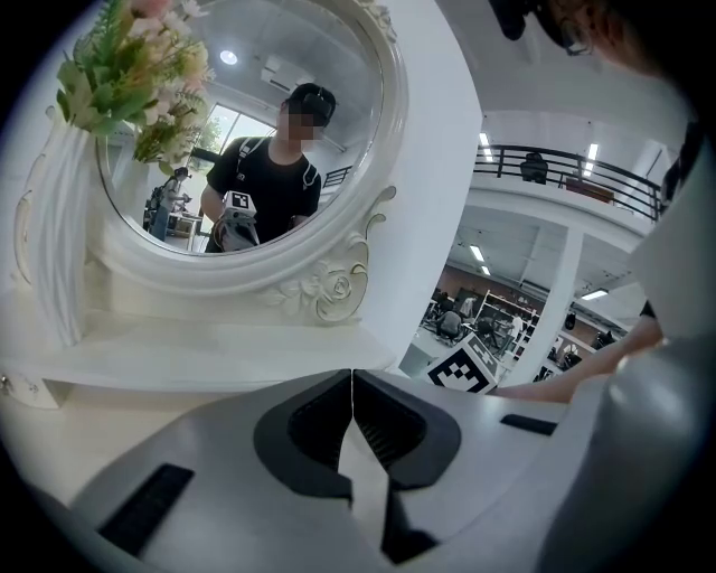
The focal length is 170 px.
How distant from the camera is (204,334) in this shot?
0.191 meters

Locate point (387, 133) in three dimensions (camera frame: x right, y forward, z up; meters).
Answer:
(0.059, 0.252, 0.291)

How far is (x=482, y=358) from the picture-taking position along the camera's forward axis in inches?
6.51

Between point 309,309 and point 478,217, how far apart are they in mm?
3349

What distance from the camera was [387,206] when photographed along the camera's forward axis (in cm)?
35.6

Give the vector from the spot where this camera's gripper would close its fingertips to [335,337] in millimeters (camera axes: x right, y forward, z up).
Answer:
(-52, 228, -52)

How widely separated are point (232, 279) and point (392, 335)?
1.757ft

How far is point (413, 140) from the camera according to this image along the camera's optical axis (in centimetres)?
32.7

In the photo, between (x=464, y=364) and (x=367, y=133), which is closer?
(x=464, y=364)

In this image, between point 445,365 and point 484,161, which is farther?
point 484,161

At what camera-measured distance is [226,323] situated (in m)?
0.227

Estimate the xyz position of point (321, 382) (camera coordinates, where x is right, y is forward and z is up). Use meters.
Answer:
(-0.019, 0.083, -0.052)

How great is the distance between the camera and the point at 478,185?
200.4 centimetres

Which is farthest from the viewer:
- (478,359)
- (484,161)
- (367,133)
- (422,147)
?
(484,161)

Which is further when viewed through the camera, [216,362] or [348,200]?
[348,200]

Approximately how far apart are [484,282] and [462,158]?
15.285ft

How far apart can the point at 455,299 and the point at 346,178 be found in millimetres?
4816

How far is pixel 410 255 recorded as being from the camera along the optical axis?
0.490m

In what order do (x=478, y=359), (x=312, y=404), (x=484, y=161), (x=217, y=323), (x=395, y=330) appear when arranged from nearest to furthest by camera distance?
(x=312, y=404) < (x=478, y=359) < (x=217, y=323) < (x=395, y=330) < (x=484, y=161)

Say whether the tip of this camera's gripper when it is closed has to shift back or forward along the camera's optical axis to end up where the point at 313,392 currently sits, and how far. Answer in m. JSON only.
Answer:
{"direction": "back", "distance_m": 0.039}

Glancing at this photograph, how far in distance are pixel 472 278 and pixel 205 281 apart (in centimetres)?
527.1

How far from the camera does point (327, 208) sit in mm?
264

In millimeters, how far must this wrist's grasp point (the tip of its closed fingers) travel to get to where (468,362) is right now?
137

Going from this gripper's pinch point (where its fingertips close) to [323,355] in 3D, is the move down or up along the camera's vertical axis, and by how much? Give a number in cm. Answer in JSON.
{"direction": "down", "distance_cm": 6.3}

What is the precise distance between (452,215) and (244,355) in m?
0.788

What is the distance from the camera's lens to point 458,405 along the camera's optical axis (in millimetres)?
53

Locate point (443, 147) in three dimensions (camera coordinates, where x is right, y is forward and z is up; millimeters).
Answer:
(280, 413, 449)
